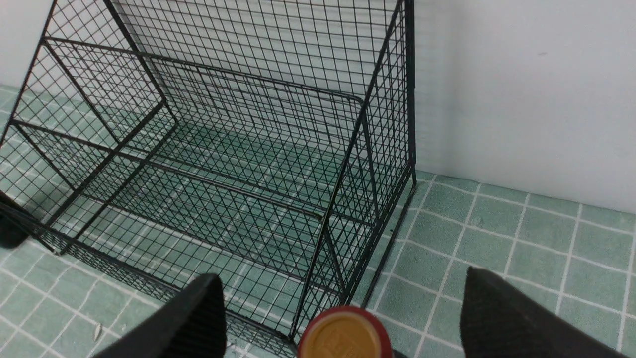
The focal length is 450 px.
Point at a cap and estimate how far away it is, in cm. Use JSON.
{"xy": [340, 335], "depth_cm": 16.2}
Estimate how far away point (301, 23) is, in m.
0.421
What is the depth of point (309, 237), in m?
0.485
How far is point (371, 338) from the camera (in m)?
0.159
